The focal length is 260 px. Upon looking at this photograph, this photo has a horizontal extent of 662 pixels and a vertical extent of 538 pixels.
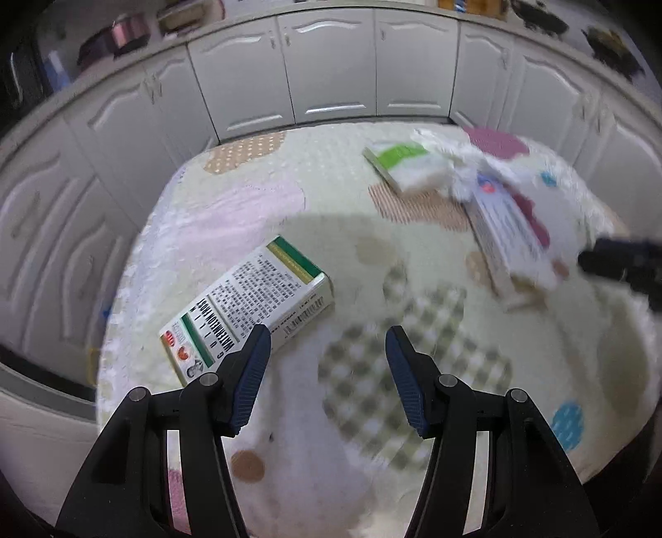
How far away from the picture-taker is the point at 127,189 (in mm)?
535

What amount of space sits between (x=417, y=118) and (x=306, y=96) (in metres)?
0.658

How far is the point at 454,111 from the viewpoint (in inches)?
45.18

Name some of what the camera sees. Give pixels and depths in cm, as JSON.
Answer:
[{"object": "green tissue pack", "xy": [405, 166], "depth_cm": 19.4}, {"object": "crumpled white tissue", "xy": [467, 162], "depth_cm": 19.3}, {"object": "long white box", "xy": [508, 232], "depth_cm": 15.3}, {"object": "green-and-white carton", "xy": [248, 306], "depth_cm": 13.4}, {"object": "patterned tablecloth", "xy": [289, 199], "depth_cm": 21.7}]

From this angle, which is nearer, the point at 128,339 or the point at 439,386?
the point at 439,386

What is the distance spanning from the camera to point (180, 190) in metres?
0.250

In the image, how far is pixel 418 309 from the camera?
5.97 inches

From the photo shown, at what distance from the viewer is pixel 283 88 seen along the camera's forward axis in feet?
3.465

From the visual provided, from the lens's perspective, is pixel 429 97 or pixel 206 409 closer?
pixel 206 409

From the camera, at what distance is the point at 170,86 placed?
0.682 metres

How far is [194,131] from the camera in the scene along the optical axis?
0.951 metres

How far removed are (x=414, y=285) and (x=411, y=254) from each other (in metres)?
0.025

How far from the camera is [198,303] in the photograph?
0.454 feet

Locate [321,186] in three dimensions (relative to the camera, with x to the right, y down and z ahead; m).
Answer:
(-0.006, -0.076, 0.222)

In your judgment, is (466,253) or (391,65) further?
(391,65)

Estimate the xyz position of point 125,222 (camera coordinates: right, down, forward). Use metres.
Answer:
(-0.560, -0.132, 0.535)

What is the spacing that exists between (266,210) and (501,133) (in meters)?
0.343

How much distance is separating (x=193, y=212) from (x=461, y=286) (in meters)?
0.245
